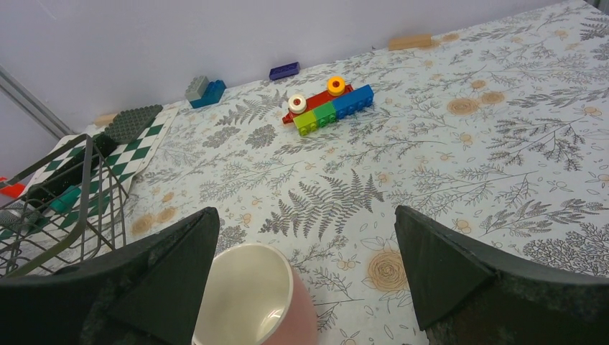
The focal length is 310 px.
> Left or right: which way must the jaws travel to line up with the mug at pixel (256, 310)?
left
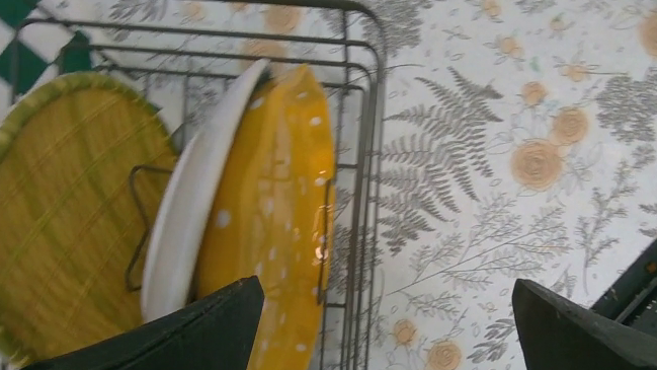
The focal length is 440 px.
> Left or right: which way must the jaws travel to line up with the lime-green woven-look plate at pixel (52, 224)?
left
